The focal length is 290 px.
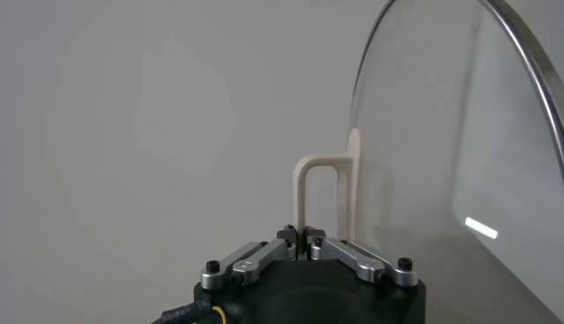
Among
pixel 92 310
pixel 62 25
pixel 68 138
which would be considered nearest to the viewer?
pixel 62 25

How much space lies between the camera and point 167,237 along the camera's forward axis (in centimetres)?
64.4

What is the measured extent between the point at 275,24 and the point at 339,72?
14.1 cm

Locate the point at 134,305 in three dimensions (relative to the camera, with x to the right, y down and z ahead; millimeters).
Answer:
(-370, 347, 706)

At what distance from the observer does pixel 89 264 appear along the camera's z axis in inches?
26.76

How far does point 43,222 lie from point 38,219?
0.043 feet

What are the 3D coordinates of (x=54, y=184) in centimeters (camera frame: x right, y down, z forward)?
(-50.9, 4.3, 63.2)

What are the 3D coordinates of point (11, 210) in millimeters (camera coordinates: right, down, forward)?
(-623, 105, 655)

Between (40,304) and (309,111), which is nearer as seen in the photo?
(309,111)

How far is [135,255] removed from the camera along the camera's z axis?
665 mm

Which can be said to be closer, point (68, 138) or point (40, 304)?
point (68, 138)

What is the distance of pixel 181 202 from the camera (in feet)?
2.030

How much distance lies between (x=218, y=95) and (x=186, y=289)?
45.4 cm

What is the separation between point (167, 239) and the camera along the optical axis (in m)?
0.646

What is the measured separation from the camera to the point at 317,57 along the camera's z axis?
515 millimetres

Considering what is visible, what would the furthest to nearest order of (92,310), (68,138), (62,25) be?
(92,310) → (68,138) → (62,25)

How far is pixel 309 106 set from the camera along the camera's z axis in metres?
0.541

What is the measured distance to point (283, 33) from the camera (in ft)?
1.665

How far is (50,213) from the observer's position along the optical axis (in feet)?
2.132

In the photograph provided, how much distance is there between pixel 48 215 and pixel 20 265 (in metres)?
0.169

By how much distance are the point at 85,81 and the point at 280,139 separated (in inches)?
15.73

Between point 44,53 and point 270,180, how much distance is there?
1.640 feet

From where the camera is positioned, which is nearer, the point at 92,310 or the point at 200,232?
the point at 200,232
